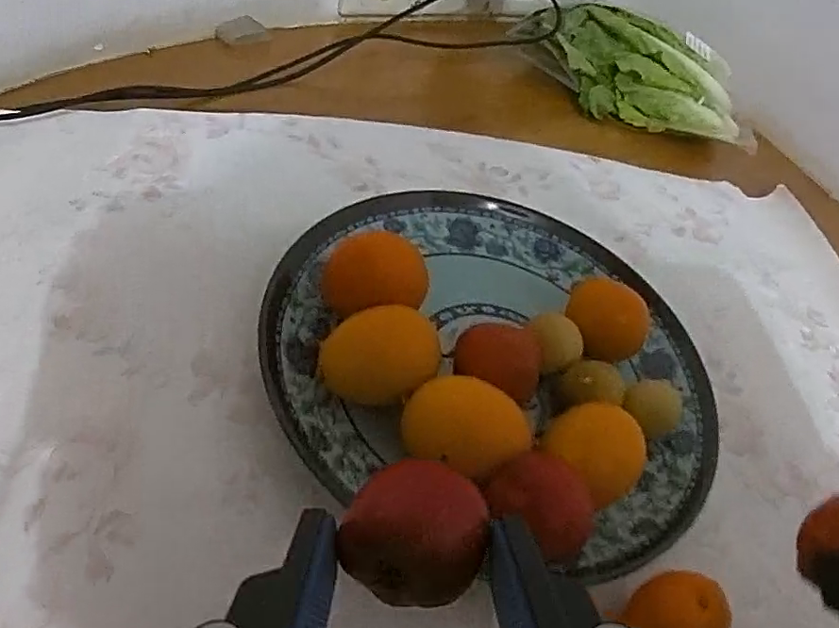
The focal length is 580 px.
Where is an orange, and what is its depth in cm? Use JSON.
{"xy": [376, 269], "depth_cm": 18.5}
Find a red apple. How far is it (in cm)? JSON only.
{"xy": [412, 537], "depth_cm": 11.0}
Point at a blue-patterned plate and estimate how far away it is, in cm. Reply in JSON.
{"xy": [502, 260], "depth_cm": 25.0}
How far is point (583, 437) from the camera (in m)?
0.167
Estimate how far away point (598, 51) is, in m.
0.410
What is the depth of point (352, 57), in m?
0.379
